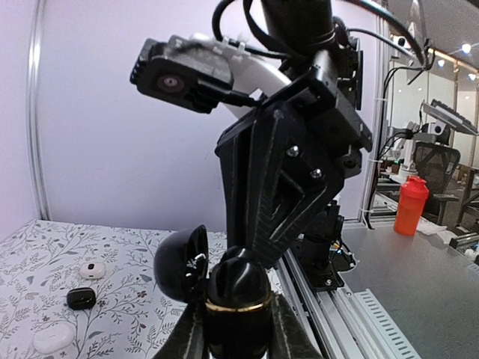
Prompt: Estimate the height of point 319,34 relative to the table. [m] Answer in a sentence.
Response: Its height is 0.375 m.

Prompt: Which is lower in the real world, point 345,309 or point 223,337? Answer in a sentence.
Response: Point 345,309 is lower.

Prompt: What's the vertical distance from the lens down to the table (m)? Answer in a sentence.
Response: The camera is at 0.309 m.

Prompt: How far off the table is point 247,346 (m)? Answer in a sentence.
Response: It's 0.240 m up.

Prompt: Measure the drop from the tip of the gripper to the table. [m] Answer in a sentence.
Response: I'd estimate 0.236 m.

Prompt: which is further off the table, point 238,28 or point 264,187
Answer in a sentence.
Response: Point 238,28 is higher.

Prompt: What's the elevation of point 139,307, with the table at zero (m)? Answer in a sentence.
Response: Its height is 0.000 m.

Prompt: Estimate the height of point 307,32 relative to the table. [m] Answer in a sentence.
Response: It's 0.375 m up.

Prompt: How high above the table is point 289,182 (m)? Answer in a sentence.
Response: Its height is 0.269 m.

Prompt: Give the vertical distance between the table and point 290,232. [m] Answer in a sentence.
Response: Its height is 0.248 m.

